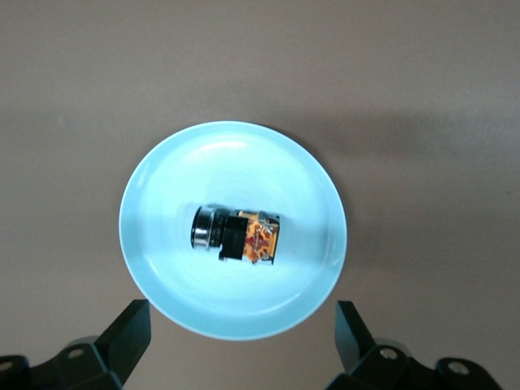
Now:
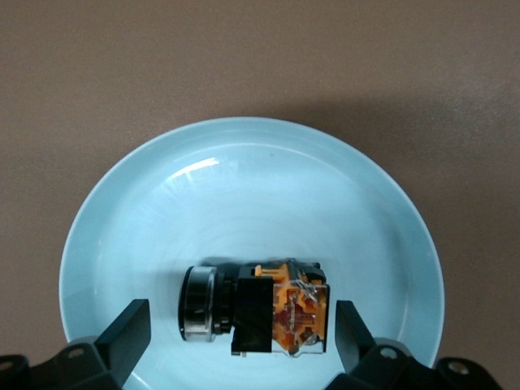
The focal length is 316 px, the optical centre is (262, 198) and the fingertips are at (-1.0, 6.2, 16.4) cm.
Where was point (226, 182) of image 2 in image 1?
[229, 158]
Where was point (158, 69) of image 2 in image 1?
[195, 81]
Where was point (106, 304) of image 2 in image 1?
[146, 224]
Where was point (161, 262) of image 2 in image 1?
[182, 202]
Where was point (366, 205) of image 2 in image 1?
[310, 184]
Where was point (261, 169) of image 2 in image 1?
[251, 153]
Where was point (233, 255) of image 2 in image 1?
[227, 203]
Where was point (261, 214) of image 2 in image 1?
[247, 180]
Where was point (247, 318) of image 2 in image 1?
[230, 239]
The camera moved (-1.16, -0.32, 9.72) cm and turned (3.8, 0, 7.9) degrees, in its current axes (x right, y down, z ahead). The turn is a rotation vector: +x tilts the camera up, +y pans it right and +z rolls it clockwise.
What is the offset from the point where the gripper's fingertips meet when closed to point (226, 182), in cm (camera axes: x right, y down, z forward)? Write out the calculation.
Same point in image 1: (229, 158)
Lens distortion: small
With the camera's turn undone = (229, 158) rotated by (-3.8, 0, -7.9) degrees = (225, 184)
Parallax in y = 184 - 182 = 2 px, too small to triangulate
Depth ≈ 14.9 cm
Right of the camera = (x - centre x) × depth / focal length = (226 - 262) × 14.9 / 316 = -1.7 cm
Down from the camera = (y - centre y) × depth / focal length = (182 - 198) × 14.9 / 316 = -0.8 cm
From the fingertips = (right, down, depth) - fingertips = (-1.7, -0.8, 14.9) - (-1.0, 6.2, 16.4) = (-0.7, -7.0, -1.5) cm
Would the fingertips close on that exact spot? no
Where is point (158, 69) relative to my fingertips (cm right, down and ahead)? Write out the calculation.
Same point in image 1: (195, 81)
Lens distortion: small
With the camera's turn undone = (195, 81) rotated by (-3.8, 0, -7.9) degrees = (183, 114)
Parallax in y = 114 - 69 = 45 px
Pixels from centre = 114 - 198 = -84 px
Depth = (focal length × move down - pixels from centre × move ahead) / parallax = (316 × (-0.32) - (-84) × 9.72) / 45 = (-101.12 - (-816.48)) / 45 = 715.36 / 45 = 15.9 cm
Right of the camera = (x - centre x) × depth / focal length = (158 - 262) × 15.9 / 316 = -5.2 cm
Down from the camera = (y - centre y) × depth / focal length = (69 - 198) × 15.9 / 316 = -6.5 cm
From the fingertips = (right, down, depth) - fingertips = (-5.2, -6.5, 15.9) - (-1.0, 6.2, 16.4) = (-4.2, -12.7, -0.5) cm
Would the fingertips close on that exact spot? no
